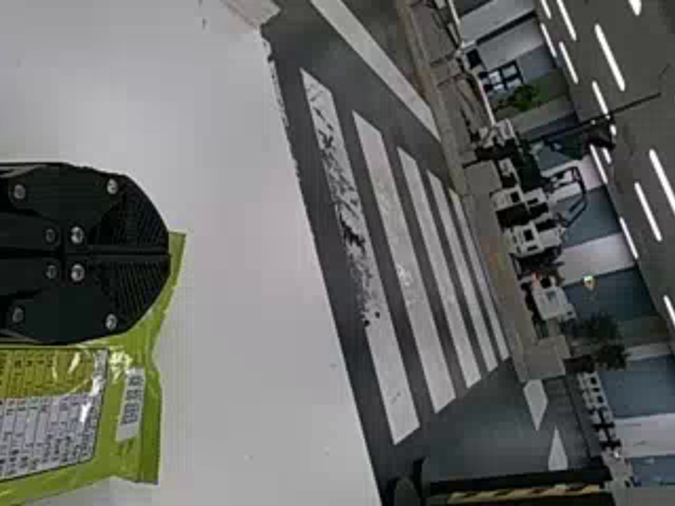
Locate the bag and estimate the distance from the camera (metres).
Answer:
(47, 420), 0.211 metres

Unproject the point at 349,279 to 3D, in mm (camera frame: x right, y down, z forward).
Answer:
(59, 143, 2502)

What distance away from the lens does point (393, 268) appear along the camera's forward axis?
3173 millimetres

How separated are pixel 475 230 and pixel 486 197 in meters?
0.804

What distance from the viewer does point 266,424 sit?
43.1 cm

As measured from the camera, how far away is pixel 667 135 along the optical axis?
6.459 m

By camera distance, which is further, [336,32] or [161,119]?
[336,32]

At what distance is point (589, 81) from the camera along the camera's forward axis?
9994 mm

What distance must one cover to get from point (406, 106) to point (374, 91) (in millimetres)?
1170

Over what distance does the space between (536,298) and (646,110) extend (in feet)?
11.115

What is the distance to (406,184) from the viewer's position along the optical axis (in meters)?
4.167

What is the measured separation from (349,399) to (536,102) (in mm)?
15223

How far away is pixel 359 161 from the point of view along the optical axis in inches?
128.16

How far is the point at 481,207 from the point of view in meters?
7.097

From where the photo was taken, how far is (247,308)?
46.3 cm

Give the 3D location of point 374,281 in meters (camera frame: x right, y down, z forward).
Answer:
(0.218, 0.172, 2.796)

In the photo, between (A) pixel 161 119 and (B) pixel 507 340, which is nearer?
(A) pixel 161 119

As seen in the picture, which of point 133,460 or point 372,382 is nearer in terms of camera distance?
point 133,460
